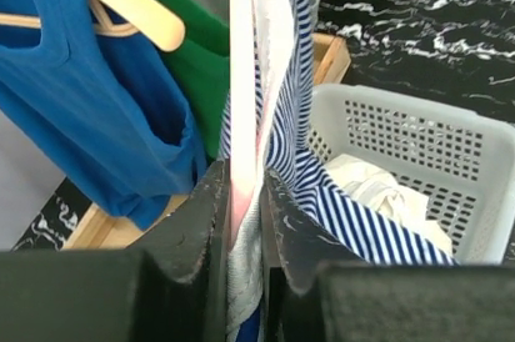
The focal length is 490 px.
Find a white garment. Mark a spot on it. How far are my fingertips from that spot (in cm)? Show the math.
Where the fingertips would meet: pixel (249, 176), depth ≈ 14.9 cm
White garment: pixel (366, 182), depth ≈ 51.3 cm
Ahead = object depth − fingertip depth = 51.3 − 14.9 = 36.4 cm
Right of the fingertips ≈ 11.9 cm
Down from the fingertips ≈ 5.4 cm
Distance = √(ahead² + right² + down²) = √(36.4² + 11.9² + 5.4²) = 38.7 cm
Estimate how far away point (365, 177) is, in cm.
56.4
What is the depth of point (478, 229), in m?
0.531
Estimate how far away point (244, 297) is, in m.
0.104
